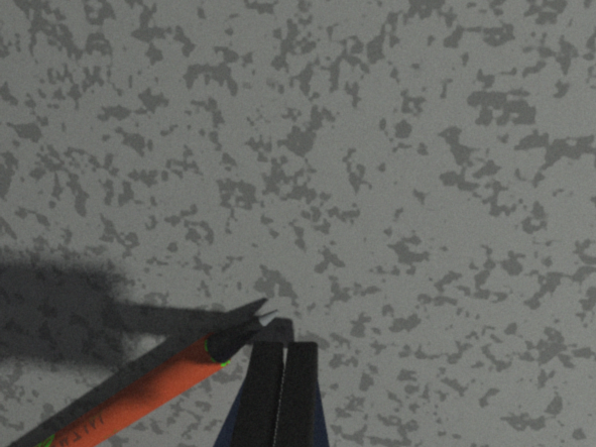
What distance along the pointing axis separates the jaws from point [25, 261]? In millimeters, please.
About 19 mm.
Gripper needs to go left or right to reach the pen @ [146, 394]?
Going by the photo, left.
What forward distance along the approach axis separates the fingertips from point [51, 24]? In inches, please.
Around 0.8 in forward.
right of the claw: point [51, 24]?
No
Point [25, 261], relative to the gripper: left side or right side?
Easy: left.
